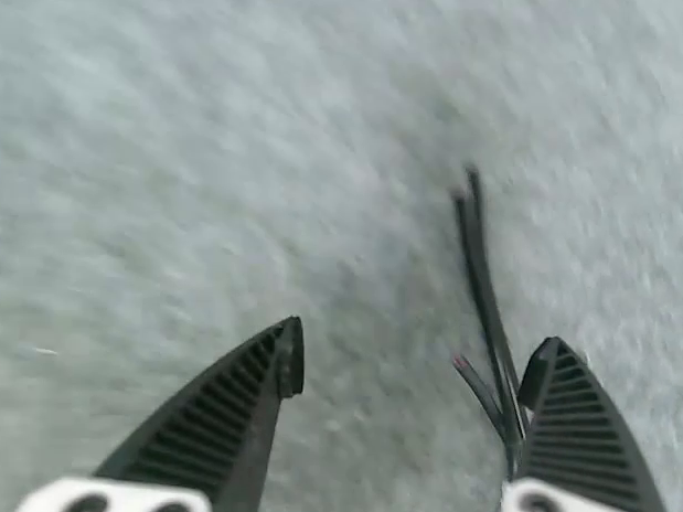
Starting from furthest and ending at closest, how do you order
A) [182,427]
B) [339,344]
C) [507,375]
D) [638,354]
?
[638,354] → [507,375] → [339,344] → [182,427]

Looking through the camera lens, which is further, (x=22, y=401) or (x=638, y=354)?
(x=638, y=354)

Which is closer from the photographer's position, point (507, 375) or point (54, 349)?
point (54, 349)

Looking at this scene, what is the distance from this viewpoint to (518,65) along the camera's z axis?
0.765 ft

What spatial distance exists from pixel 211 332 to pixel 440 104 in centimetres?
13.7

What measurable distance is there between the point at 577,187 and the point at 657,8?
0.382 feet

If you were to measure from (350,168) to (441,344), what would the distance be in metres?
0.086

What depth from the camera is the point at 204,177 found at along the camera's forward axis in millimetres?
184

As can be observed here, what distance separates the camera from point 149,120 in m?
0.178

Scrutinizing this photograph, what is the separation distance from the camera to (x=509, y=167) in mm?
231

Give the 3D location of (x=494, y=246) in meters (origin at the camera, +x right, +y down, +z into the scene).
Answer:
(0.070, -0.004, 0.227)

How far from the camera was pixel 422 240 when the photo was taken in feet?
0.704

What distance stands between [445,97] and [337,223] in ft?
0.250

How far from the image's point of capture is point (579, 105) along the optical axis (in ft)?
0.806

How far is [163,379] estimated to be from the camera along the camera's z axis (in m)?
0.179

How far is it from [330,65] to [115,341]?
0.435 ft

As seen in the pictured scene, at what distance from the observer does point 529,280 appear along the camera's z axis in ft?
0.767

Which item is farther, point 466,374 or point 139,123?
point 466,374

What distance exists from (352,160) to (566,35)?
0.434ft

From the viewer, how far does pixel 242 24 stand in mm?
190

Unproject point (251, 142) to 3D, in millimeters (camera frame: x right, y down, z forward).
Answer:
(-34, -43, 190)

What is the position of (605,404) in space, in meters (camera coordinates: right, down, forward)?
(0.051, 0.029, 0.096)

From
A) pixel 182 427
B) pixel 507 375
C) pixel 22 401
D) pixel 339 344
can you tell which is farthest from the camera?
pixel 507 375
